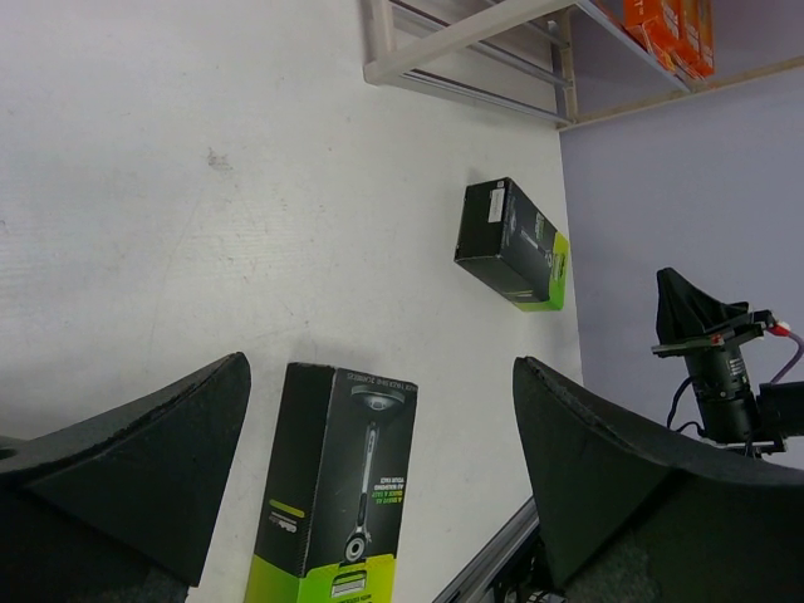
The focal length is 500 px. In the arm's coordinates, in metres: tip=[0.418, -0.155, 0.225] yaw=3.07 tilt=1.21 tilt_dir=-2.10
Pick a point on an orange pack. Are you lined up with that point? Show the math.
Orange pack: at (651, 25)
Spot straight below the gripper: (117, 359)
Gap right in the picture ≈ 0.312 m
Gap up in the picture ≈ 0.282 m
Picture right, in the arm's axes = (cos(yaw), sin(yaw)) = (cos(3.07), sin(3.07)) = (-0.997, 0.072)
Picture up, in the arm's axes = (-sin(yaw), cos(yaw)) = (-0.072, -0.997)
Move = gap right · picture right + gap up · picture up = 0.312 · (-0.997, 0.072) + 0.282 · (-0.072, -0.997) = (-0.331, -0.259) m
Goal = tip + move = (0.418, -0.155) + (-0.331, -0.259) = (0.087, -0.414) m
Length of the move = √((-0.331)² + (-0.259)²) = 0.420 m
Lined up (within 0.02 m)? 0.420 ≥ 0.02, so no
